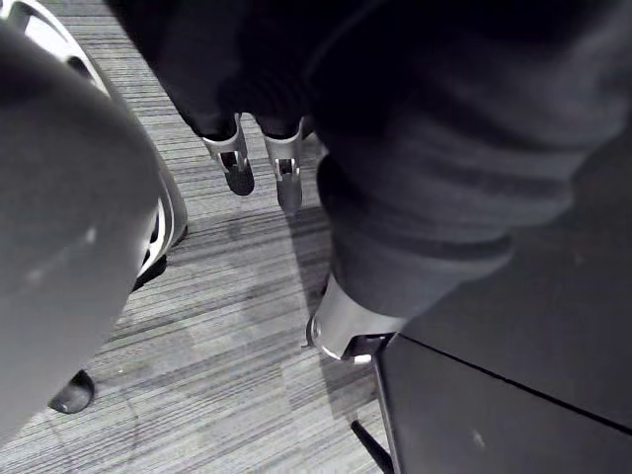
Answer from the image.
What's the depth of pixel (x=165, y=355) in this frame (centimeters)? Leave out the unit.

52.0

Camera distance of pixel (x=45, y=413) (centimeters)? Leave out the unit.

45.4

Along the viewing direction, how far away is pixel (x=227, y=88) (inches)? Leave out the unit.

2.5

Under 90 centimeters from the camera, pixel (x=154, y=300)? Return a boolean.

True

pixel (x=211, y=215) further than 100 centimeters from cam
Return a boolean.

False

